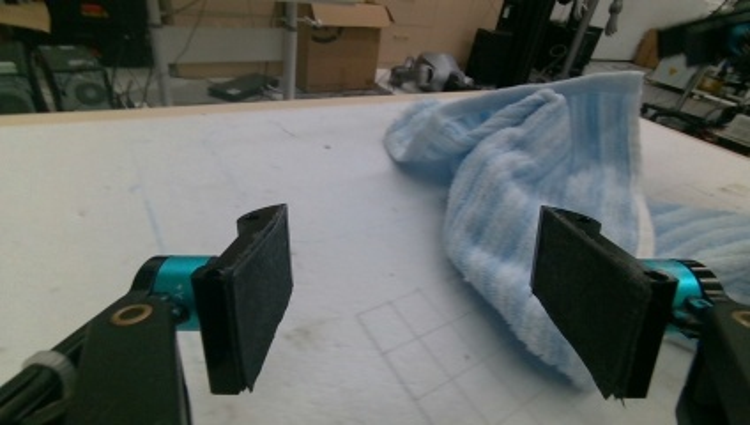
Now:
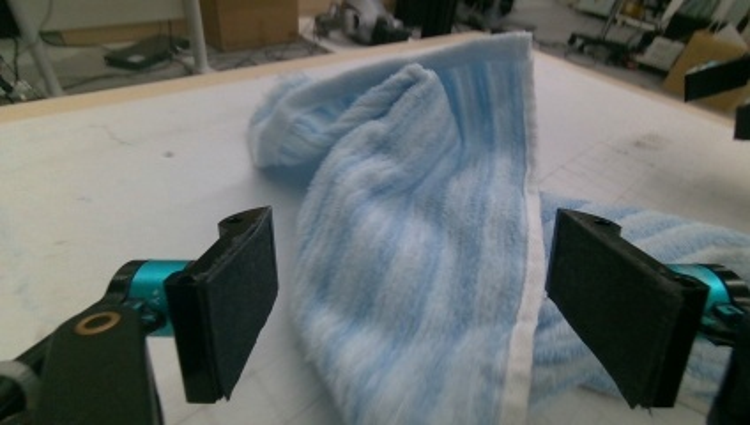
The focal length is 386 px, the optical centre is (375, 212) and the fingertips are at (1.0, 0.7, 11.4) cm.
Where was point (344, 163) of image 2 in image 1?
[491, 153]
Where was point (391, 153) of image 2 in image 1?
[526, 150]
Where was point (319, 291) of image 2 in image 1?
[473, 237]
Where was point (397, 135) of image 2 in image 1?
[532, 137]
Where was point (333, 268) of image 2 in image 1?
[487, 220]
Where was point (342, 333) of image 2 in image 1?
[494, 264]
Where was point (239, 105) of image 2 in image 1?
[373, 120]
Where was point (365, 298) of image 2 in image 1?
[511, 243]
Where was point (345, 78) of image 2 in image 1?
[487, 97]
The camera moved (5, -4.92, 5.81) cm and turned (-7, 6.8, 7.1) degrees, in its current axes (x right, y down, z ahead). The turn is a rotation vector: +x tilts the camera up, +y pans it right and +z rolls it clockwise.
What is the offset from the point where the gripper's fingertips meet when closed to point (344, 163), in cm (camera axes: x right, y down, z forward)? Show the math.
Same point in image 1: (491, 153)
Lens distortion: small
Without the rotation = (491, 153) rotated by (7, -6.8, -7.1) degrees = (434, 95)
Parallax in x = 434 - 344 = 90 px
Pixels from centre = 434 - 375 = 59 px
Depth = (focal length * move right - pixels from centre * move ahead) / parallax = (386 * 5 - 59 * 5.81) / 90 = (1930 - 342.79) / 90 = 1587.21 / 90 = 17.6 cm
Right of the camera = (x - centre x) * depth / focal length = (344 - 375) * 17.6 / 386 = -1.4 cm
Down from the camera = (y - centre y) * depth / focal length = (163 - 212) * 17.6 / 386 = -2.2 cm
Offset = (right, down, depth) - fingertips = (-1.4, -2.2, 17.6) - (1.0, 0.7, 11.4) = (-2.4, -2.9, 6.2) cm
Would the fingertips close on that exact spot? no
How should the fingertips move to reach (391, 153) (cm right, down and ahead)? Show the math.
Same point in image 1: (526, 150)
Lens distortion: small
Without the rotation = (526, 150) rotated by (7, -6.8, -7.1) degrees = (467, 88)
Parallax in x = 467 - 391 = 76 px
Pixels from centre = 467 - 375 = 92 px
Depth = (focal length * move right - pixels from centre * move ahead) / parallax = (386 * 5 - 92 * 5.81) / 76 = (1930 - 534.52) / 76 = 1395.48 / 76 = 18.4 cm
Right of the camera = (x - centre x) * depth / focal length = (391 - 375) * 18.4 / 386 = 0.8 cm
Down from the camera = (y - centre y) * depth / focal length = (153 - 212) * 18.4 / 386 = -2.8 cm
Offset = (right, down, depth) - fingertips = (0.8, -2.8, 18.4) - (1.0, 0.7, 11.4) = (-0.2, -3.5, 7.0) cm
Would the fingertips close on that exact spot? no
